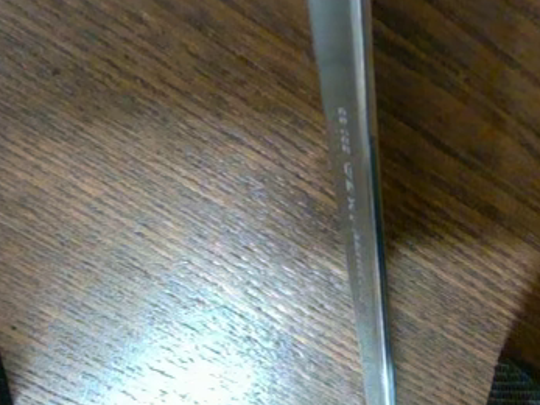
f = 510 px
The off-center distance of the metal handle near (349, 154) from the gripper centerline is 1.7 centimeters to the right.
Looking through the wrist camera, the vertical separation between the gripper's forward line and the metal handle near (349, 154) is 4.5 centimeters up.
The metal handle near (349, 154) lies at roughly 7.9 centimeters from the camera.
